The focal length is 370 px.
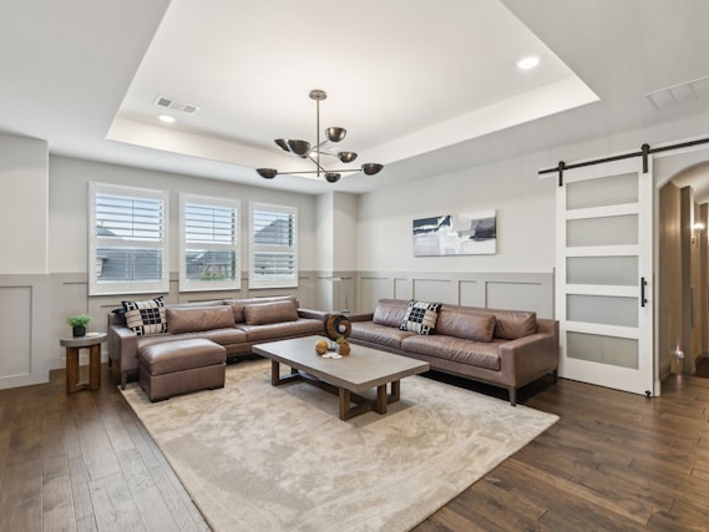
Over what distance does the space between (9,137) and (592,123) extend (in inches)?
236

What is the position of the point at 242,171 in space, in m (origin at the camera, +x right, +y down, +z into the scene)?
(-1.62, -1.37, 5.48)

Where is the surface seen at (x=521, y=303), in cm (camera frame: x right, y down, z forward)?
(213, 48, 472)

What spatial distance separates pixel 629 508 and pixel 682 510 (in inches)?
10.8

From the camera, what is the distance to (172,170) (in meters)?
5.48

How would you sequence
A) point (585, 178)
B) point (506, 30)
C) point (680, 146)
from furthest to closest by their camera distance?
1. point (585, 178)
2. point (680, 146)
3. point (506, 30)

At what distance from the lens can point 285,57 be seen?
9.93 feet

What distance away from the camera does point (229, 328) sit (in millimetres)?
5236

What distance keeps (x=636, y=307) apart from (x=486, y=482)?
2734 millimetres

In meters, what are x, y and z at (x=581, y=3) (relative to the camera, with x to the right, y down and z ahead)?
(1.25, -1.45, 2.02)

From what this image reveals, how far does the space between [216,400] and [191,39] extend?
309 centimetres

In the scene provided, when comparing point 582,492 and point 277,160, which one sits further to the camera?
point 277,160

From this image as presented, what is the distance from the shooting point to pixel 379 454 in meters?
2.58

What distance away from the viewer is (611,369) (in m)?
3.89

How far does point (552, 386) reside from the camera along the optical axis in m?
3.99

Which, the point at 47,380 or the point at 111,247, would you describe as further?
the point at 111,247

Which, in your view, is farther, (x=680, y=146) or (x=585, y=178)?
(x=585, y=178)

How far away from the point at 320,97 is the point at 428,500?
3.44 meters

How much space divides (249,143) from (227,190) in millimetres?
1270

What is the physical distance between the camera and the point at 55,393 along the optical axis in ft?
12.9

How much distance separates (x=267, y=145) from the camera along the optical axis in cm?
523

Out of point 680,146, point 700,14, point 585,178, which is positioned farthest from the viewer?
point 585,178

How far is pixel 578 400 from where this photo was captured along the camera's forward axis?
3571 millimetres
